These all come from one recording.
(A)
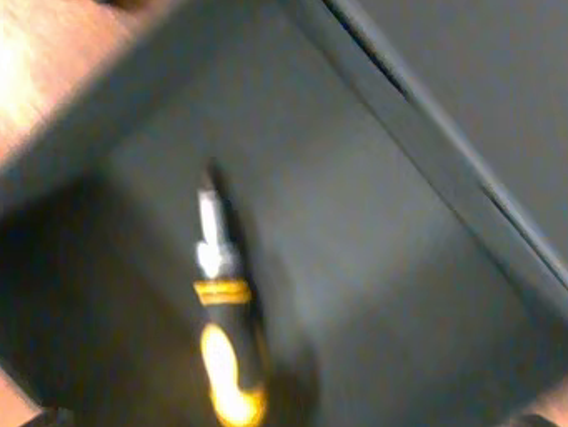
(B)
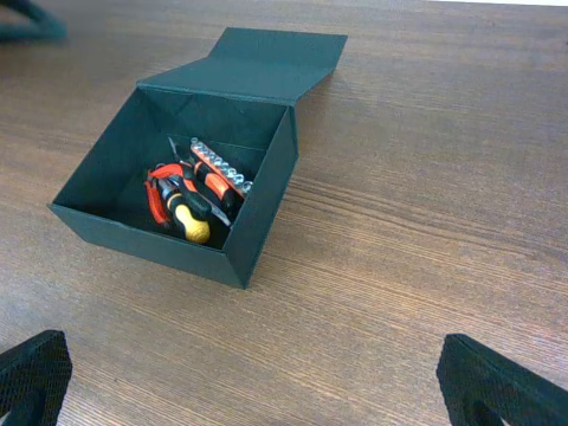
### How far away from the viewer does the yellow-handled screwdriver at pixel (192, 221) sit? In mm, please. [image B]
394 millimeters.

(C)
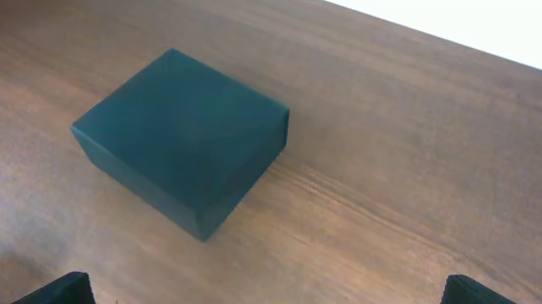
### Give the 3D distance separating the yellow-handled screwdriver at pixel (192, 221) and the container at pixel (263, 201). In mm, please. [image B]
78 millimeters.

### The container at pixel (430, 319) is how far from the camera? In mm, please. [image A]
260 millimeters.

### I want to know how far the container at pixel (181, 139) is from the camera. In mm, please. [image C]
428 millimeters.

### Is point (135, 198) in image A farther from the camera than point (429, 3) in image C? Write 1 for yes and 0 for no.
0

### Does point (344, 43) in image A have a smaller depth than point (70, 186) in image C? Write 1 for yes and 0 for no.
1

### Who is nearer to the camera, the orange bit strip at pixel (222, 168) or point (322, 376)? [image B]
Point (322, 376).

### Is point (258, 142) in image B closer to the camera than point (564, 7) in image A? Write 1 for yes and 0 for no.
0

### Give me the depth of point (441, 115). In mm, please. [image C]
574 millimeters.

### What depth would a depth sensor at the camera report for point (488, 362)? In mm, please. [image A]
252 millimeters.

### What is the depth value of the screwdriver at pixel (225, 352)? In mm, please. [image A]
242 millimeters.

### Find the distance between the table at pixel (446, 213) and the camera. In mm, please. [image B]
410 millimeters.

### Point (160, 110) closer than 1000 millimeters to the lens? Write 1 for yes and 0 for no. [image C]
1

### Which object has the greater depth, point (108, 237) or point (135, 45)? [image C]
Point (135, 45).

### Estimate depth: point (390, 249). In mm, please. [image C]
446 millimeters.

